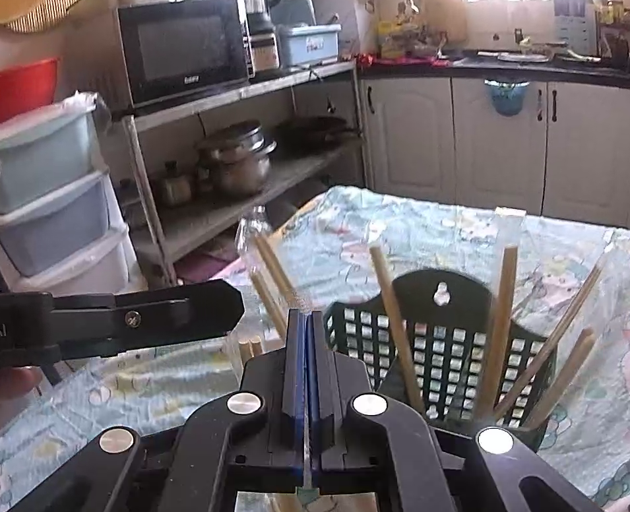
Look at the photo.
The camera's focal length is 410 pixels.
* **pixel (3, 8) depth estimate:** 69.3 cm
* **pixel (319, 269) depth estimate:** 59.0 cm
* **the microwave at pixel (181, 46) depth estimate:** 90.2 cm
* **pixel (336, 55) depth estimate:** 162.0 cm
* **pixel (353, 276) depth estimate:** 56.1 cm
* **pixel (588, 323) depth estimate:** 38.7 cm
